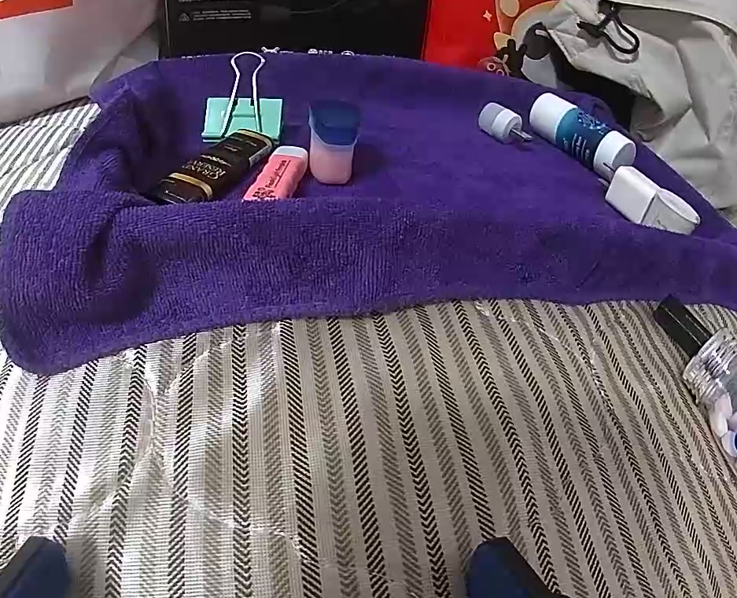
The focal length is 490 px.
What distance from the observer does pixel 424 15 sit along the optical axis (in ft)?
1.19

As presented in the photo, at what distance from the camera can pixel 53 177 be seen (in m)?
0.22

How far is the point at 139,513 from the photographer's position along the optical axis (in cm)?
10.1

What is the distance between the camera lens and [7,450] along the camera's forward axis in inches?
4.13

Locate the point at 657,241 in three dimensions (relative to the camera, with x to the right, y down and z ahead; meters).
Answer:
(0.129, -0.032, 0.187)

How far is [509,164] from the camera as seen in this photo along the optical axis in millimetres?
281

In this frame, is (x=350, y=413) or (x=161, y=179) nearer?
(x=350, y=413)

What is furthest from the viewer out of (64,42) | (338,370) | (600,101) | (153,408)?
(600,101)

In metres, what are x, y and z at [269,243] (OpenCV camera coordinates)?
(-0.029, -0.017, 0.145)

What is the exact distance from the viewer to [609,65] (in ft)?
1.04

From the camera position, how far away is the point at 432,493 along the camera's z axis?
120 millimetres

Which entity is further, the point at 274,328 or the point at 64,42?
the point at 64,42

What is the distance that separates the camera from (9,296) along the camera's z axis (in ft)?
0.37

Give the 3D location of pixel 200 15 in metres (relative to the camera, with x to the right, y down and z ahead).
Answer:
(-0.116, -0.236, 0.324)

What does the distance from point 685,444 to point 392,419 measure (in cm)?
11.8

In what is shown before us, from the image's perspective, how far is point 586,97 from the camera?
0.35 m

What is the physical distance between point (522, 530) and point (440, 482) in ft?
0.09

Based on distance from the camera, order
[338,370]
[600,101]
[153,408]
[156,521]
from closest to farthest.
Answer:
[156,521] → [153,408] → [338,370] → [600,101]

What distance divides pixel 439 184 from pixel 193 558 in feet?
0.67

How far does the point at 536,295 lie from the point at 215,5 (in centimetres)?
32.3

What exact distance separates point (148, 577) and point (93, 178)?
0.13m

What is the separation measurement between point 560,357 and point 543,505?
0.06m

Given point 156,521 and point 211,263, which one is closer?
point 156,521
